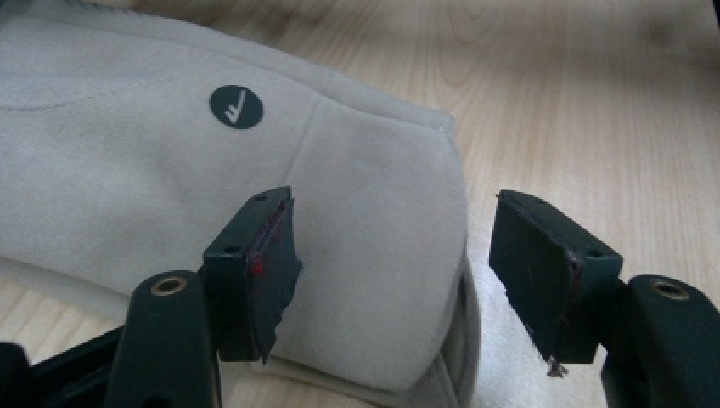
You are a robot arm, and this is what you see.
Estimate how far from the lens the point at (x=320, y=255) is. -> Close to 105mm.
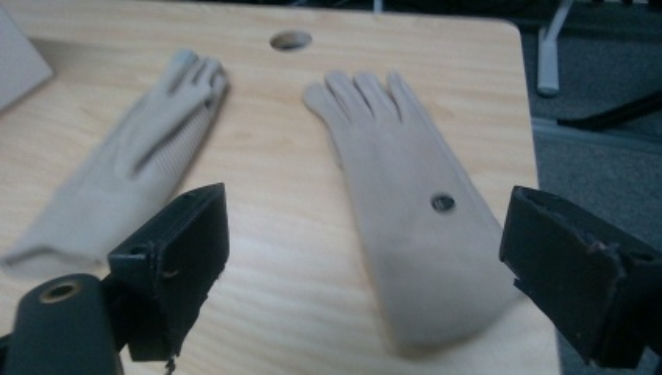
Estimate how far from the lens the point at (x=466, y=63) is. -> Close to 342mm.
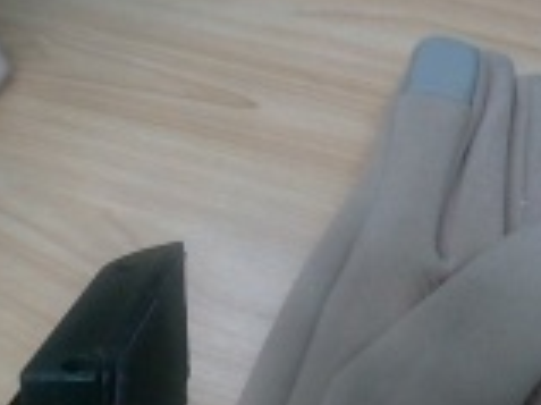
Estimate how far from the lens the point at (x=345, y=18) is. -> Close to 276mm.
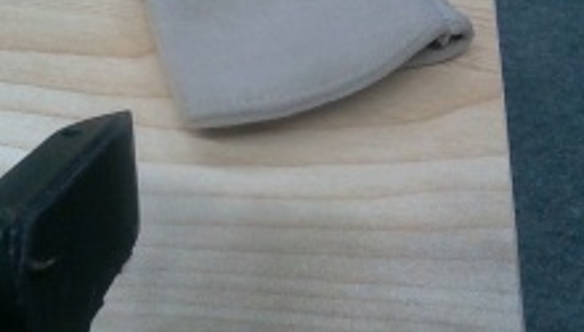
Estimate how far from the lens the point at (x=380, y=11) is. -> Close to 155mm.
